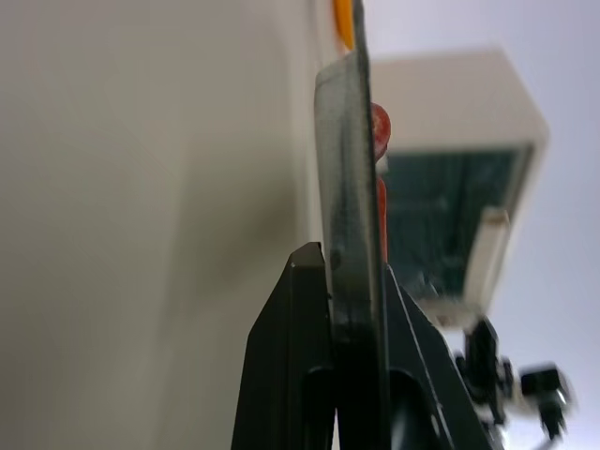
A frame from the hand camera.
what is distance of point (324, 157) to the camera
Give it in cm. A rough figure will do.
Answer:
around 6 centimetres
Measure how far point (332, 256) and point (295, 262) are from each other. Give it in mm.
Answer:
around 19 millimetres
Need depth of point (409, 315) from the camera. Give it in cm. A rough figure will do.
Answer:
around 7 centimetres
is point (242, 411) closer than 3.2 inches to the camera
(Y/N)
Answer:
Y
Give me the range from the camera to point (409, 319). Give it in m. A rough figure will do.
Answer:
around 0.07 metres
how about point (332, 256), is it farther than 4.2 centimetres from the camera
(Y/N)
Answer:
Y
